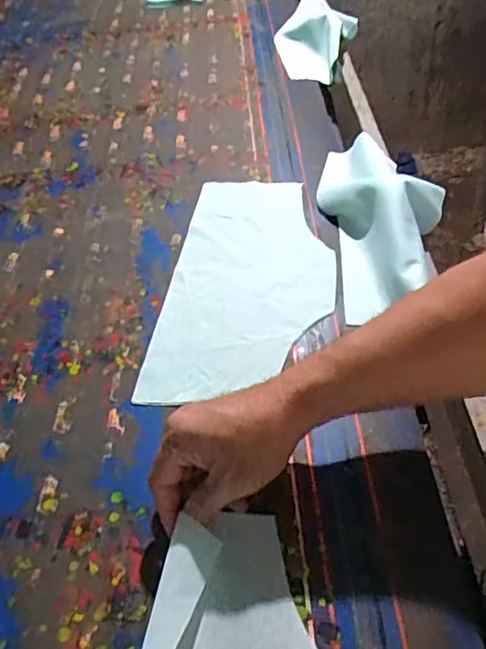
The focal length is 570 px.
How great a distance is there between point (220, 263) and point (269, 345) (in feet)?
0.429

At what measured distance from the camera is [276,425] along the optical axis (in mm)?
417

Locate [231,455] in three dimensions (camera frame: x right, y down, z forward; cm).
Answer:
(-0.8, 9.3, 41.2)

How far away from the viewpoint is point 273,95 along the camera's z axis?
914 mm

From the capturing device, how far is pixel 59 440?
0.525 meters

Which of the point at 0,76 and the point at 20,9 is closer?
the point at 0,76

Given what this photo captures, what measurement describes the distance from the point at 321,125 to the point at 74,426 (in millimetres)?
612

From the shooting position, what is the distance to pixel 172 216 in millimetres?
720

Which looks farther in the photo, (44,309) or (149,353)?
(44,309)

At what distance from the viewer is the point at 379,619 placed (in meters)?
0.407

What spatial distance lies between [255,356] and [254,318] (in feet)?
0.165

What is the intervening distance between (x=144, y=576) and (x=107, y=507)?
67 millimetres

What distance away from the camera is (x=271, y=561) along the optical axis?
0.434 meters

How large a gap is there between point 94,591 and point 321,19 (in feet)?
3.021

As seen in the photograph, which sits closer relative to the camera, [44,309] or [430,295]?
[430,295]

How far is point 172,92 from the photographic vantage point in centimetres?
93.5

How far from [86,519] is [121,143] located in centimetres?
57.4

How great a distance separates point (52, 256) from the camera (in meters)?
0.697

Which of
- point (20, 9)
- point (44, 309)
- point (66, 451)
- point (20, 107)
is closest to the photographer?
point (66, 451)

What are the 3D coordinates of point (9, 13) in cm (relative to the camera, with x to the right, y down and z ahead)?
(-50.9, -67.8, 122.7)

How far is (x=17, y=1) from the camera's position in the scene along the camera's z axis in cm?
126.0

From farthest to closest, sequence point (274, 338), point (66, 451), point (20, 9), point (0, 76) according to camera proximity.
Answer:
point (20, 9) → point (0, 76) → point (274, 338) → point (66, 451)

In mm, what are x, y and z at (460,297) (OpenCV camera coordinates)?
(159, -20, 415)
